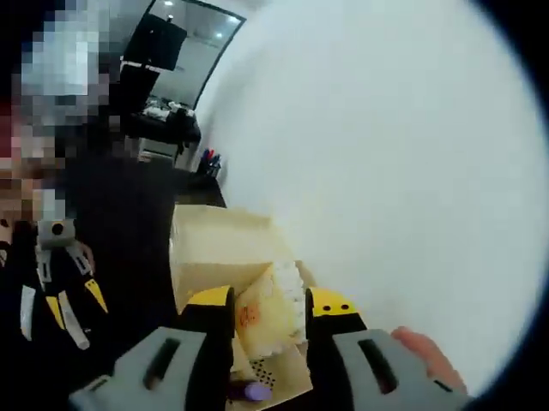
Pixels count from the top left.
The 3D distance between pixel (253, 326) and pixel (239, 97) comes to 87 cm.
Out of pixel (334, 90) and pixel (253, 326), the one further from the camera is pixel (334, 90).
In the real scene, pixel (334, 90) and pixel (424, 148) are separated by 23 cm, point to point.
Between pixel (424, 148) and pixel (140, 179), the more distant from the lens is pixel (140, 179).
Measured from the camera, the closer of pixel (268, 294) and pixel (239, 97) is pixel (268, 294).
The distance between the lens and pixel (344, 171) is 28 cm.
